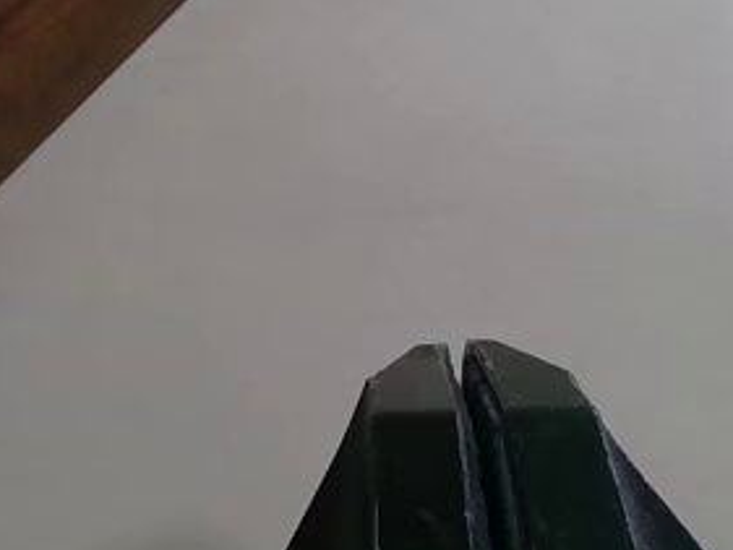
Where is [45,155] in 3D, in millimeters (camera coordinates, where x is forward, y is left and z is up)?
(182, 57, 21)

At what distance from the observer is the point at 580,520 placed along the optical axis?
6.8 centimetres

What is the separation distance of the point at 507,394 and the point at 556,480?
0.034ft

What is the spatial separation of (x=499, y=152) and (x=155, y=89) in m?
0.07

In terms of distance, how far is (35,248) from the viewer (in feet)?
0.55

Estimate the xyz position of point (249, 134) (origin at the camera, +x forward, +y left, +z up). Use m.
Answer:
(0.189, 0.022, 0.026)

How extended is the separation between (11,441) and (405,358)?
7.6 centimetres

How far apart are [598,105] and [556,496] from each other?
0.14 m

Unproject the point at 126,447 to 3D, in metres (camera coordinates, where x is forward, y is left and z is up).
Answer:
(0.143, 0.033, -0.024)

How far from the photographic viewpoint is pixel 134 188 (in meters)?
0.18

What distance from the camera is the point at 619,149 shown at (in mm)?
190

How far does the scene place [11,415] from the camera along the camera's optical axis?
0.14m

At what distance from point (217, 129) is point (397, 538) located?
0.13 metres

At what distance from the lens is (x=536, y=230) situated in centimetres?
17.5

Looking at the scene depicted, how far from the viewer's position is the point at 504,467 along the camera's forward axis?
0.07m

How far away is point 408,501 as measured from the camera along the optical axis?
0.07 m

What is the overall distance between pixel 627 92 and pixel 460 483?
147mm

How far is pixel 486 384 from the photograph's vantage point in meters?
0.08
